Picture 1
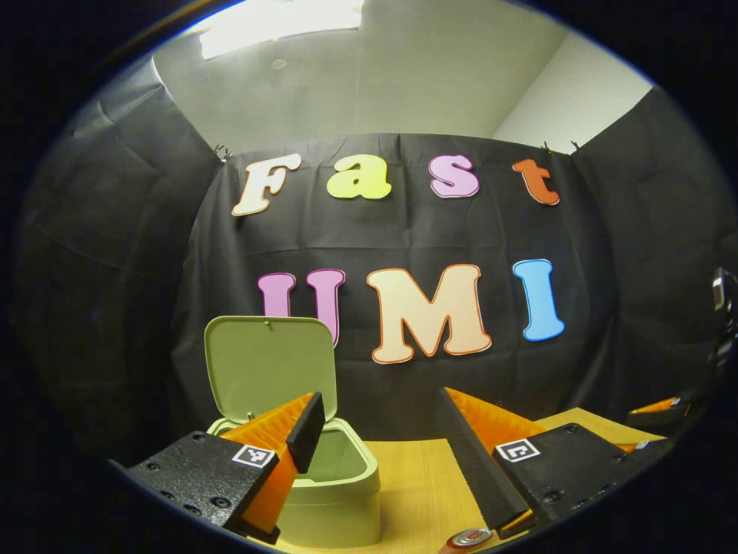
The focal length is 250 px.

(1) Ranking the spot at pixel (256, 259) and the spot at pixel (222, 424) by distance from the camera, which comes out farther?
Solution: Of the spot at pixel (256, 259) and the spot at pixel (222, 424), the more remote from the camera is the spot at pixel (256, 259).
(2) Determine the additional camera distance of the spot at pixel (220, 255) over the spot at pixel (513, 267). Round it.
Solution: The difference in camera distance, the spot at pixel (220, 255) minus the spot at pixel (513, 267), is 0.12 m.
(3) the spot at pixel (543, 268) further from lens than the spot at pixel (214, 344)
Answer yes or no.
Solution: Yes
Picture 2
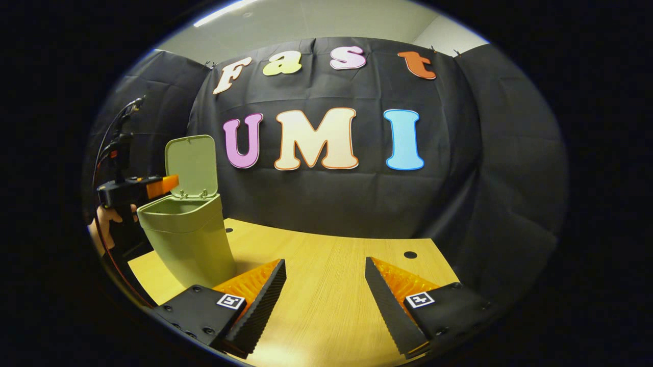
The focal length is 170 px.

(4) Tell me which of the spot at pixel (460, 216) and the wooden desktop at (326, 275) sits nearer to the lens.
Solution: Of the spot at pixel (460, 216) and the wooden desktop at (326, 275), the shallower in depth is the wooden desktop at (326, 275).
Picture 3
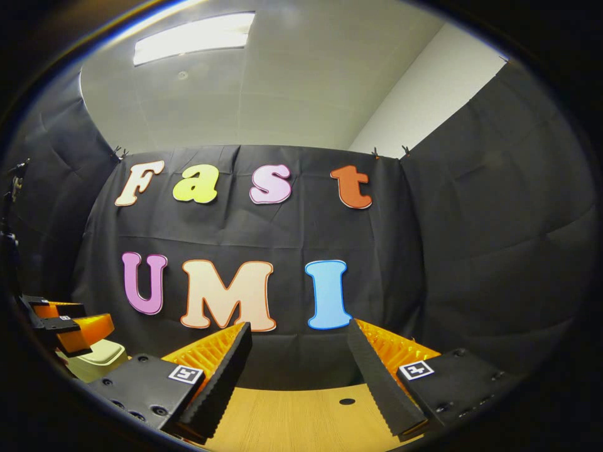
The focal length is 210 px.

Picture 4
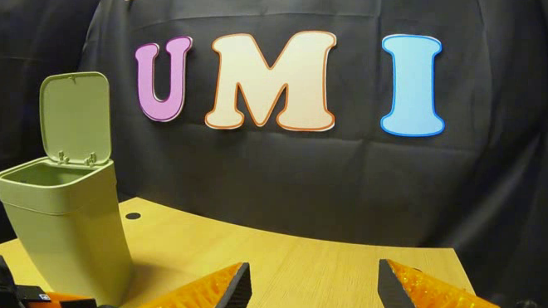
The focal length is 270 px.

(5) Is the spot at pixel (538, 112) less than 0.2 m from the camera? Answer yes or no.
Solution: No
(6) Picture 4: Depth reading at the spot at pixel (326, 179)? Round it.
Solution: The spot at pixel (326, 179) lies at roughly 0.66 m from the camera.
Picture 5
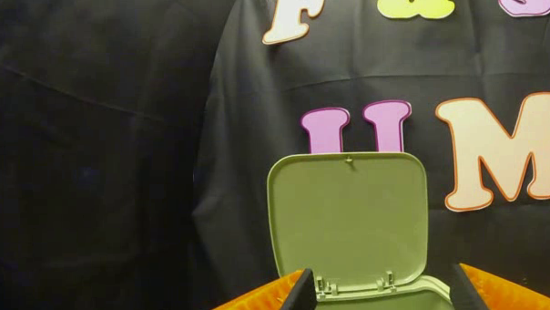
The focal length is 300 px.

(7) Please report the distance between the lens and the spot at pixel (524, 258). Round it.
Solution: The spot at pixel (524, 258) appears at a camera distance of 0.46 m.
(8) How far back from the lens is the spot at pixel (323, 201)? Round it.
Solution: Seen from the camera, the spot at pixel (323, 201) lies at a depth of 0.32 m.
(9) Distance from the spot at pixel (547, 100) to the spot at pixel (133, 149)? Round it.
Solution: The spot at pixel (133, 149) and the spot at pixel (547, 100) are 1.02 m apart.
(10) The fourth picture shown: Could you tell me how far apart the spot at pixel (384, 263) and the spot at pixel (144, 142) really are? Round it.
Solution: The spot at pixel (144, 142) lies at a distance from the spot at pixel (384, 263) of about 0.88 m.
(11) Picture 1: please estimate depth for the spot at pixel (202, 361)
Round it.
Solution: The camera is separated from the spot at pixel (202, 361) by 0.68 m.
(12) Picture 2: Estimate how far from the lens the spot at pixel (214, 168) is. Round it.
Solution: The picture puts the spot at pixel (214, 168) at a depth of 0.40 m.
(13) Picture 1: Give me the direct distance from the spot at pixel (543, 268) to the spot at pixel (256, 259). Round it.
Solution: The Euclidean distance from the spot at pixel (543, 268) to the spot at pixel (256, 259) measures 0.92 m.
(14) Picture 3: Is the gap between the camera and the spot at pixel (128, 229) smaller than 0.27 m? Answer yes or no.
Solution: No
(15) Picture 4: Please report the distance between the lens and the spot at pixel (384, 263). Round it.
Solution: The picture puts the spot at pixel (384, 263) at a depth of 0.14 m.
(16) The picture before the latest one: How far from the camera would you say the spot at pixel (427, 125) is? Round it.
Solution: The estimated depth of the spot at pixel (427, 125) from the camera is 0.56 m.
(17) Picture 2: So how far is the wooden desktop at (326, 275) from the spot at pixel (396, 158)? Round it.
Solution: The wooden desktop at (326, 275) and the spot at pixel (396, 158) are 0.55 m apart.
